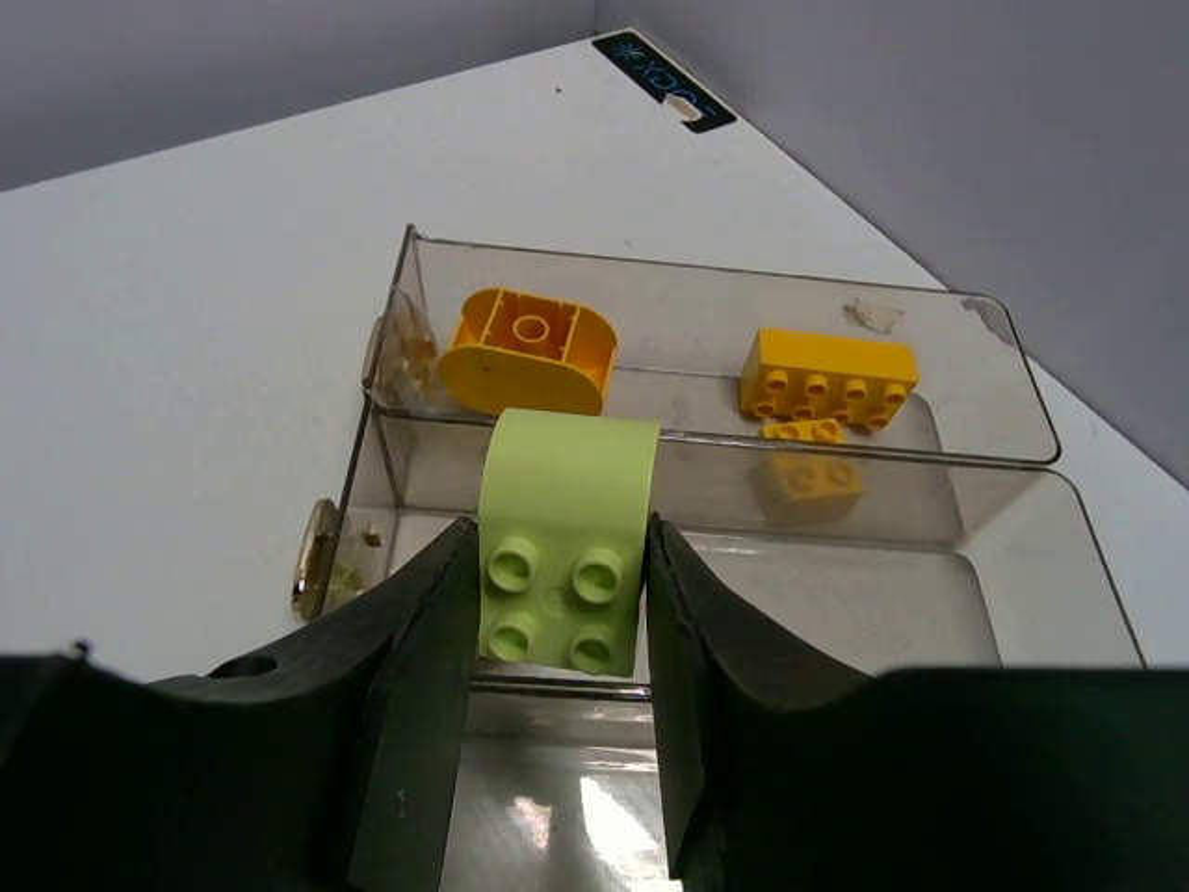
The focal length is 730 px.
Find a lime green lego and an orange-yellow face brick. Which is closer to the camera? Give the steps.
Lime green lego: pixel (567, 478), depth ≈ 13.3 cm
Orange-yellow face brick: pixel (803, 376), depth ≈ 28.7 cm
Depths: 13.3 < 28.7
Answer: lime green lego
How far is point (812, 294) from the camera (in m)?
0.28
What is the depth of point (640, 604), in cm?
13.7
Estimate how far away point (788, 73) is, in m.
0.40
